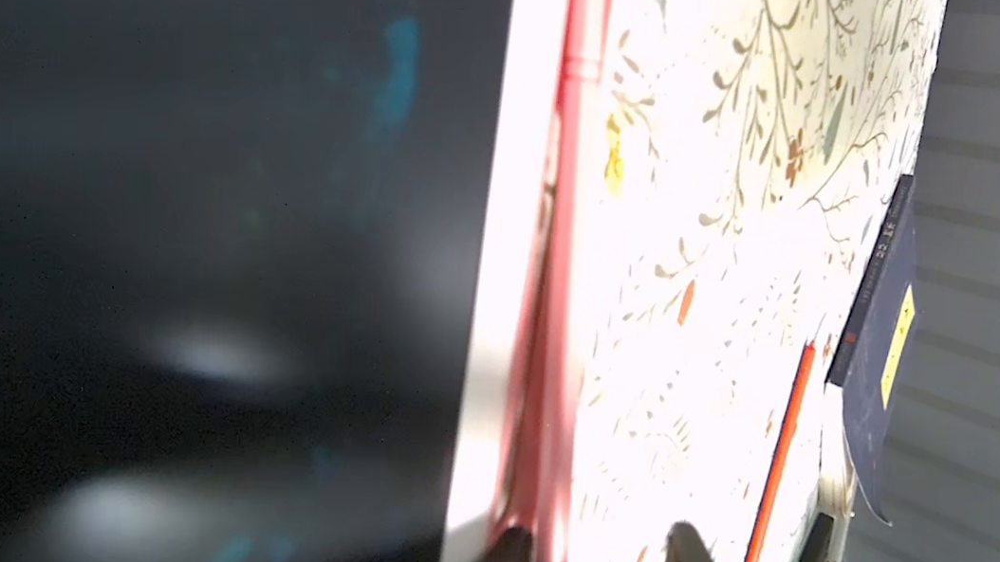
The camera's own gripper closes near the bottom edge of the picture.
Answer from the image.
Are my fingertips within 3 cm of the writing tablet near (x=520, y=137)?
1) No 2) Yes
1
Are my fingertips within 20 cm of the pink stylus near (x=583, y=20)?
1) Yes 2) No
1
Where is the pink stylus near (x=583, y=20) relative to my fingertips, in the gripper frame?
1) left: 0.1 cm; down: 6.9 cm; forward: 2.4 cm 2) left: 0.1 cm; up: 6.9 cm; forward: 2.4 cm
2
